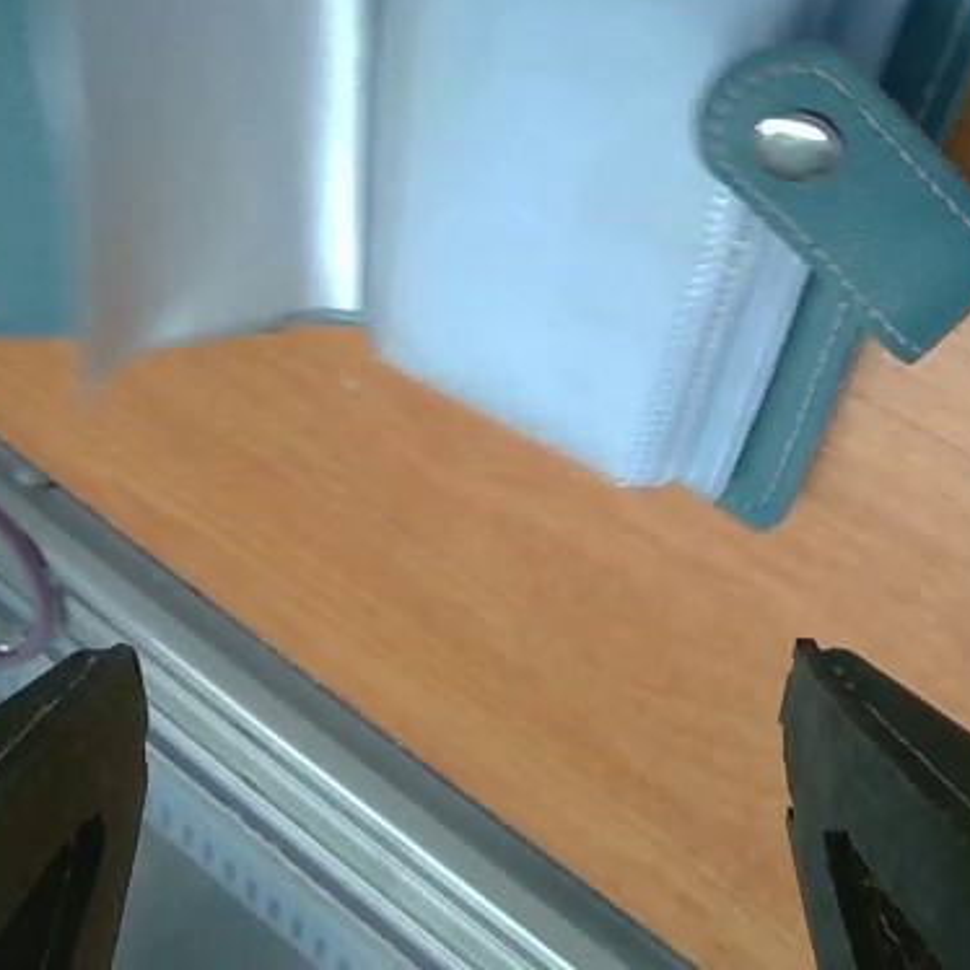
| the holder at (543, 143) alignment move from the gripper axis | right: 0.4 inches, up: 1.4 inches |
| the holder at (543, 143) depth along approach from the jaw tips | 2.6 inches |
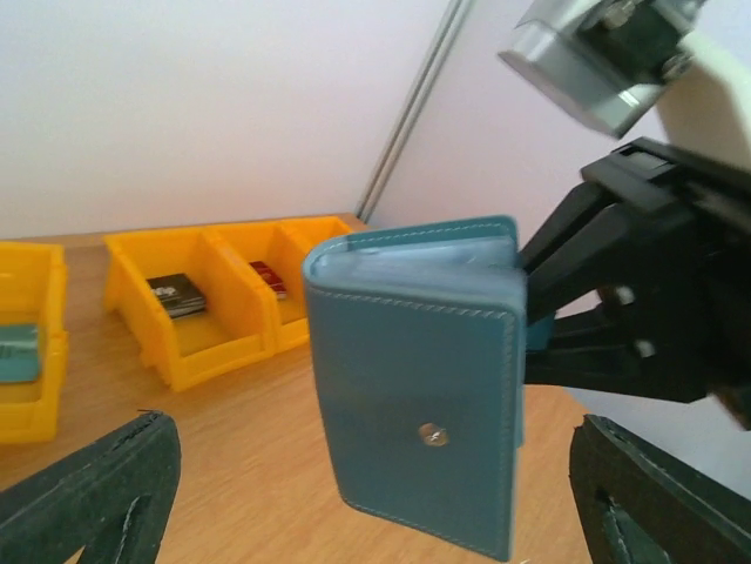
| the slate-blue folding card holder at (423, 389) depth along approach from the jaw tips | 1.6 inches |
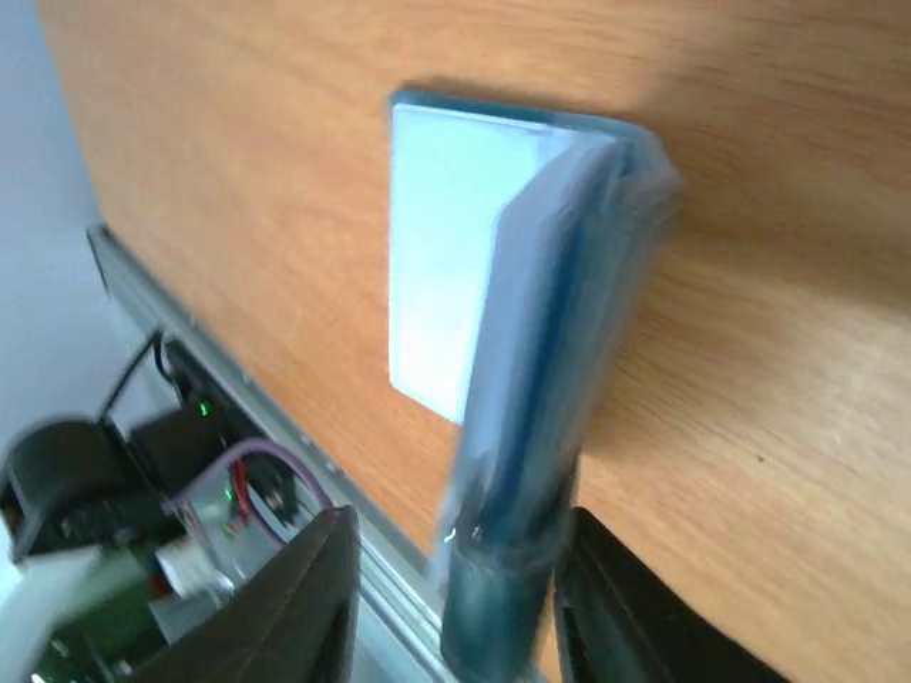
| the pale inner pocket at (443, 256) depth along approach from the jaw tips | 4.0 inches |
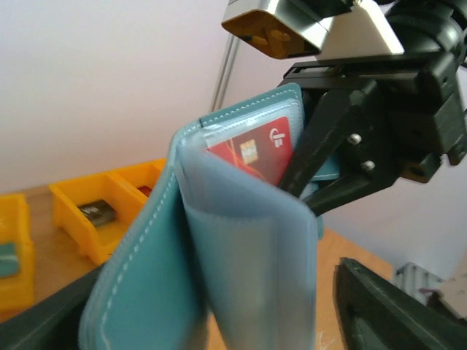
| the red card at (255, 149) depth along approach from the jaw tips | 2.2 inches |
